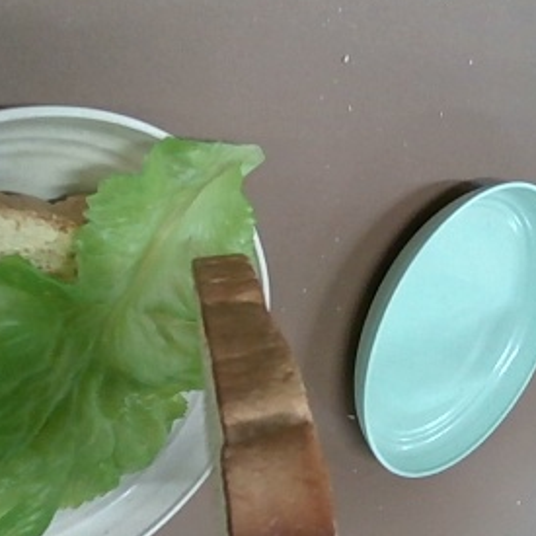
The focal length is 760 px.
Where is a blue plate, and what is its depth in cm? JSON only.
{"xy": [466, 306], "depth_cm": 50.7}
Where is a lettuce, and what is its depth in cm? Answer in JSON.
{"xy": [80, 367], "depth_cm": 25.9}
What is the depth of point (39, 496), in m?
0.265
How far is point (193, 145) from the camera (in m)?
0.270
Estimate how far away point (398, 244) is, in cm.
43.9
